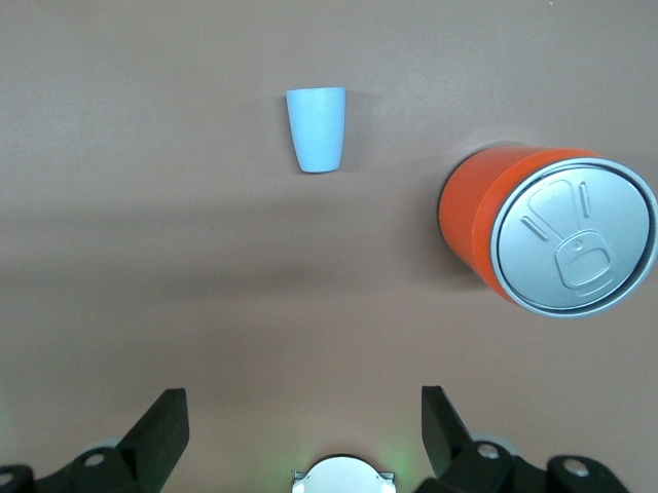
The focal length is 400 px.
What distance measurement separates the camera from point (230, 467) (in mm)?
731

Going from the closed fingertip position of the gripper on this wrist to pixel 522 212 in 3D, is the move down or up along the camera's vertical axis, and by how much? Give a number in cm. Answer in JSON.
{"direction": "up", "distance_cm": 9.5}

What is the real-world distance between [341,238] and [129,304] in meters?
0.369

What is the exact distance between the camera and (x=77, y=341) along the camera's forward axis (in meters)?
0.677

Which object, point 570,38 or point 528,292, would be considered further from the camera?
point 570,38

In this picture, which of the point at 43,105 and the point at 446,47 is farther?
the point at 43,105

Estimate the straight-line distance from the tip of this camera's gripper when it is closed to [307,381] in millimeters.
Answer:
539

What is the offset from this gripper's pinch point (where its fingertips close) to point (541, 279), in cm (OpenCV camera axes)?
(22.4, -2.7, 23.8)

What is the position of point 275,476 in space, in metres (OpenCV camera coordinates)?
(-0.105, 0.423, 0.731)

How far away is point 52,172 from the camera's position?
60.1cm

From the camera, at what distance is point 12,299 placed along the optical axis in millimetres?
661

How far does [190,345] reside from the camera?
0.668m

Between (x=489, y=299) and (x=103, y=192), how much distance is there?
62.1 cm

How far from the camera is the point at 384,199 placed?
589 millimetres

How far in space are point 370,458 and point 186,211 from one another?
534mm

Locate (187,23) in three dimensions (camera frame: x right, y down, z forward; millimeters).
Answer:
(-196, -308, 538)

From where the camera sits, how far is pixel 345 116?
1.840 feet

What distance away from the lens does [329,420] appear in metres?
0.694

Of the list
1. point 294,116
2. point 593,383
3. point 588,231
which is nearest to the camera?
point 588,231

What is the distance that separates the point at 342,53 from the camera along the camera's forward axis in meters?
0.539

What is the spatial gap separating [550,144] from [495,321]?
27.9 centimetres

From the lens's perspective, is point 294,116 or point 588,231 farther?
point 294,116

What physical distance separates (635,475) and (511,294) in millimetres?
566

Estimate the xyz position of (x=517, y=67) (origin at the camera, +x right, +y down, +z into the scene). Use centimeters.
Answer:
(25.1, -24.5, 53.2)

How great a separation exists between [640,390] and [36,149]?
1.028 m

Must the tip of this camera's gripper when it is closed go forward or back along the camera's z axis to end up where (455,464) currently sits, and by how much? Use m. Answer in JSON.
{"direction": "back", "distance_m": 0.061}

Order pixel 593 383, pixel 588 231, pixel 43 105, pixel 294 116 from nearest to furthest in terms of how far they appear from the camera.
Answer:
pixel 588 231 → pixel 294 116 → pixel 43 105 → pixel 593 383
